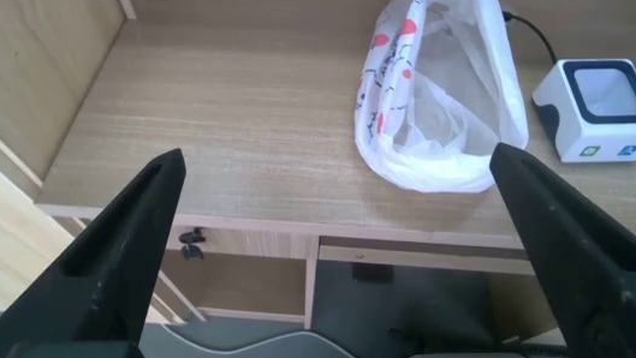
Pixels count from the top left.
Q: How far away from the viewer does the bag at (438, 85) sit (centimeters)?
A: 53.3
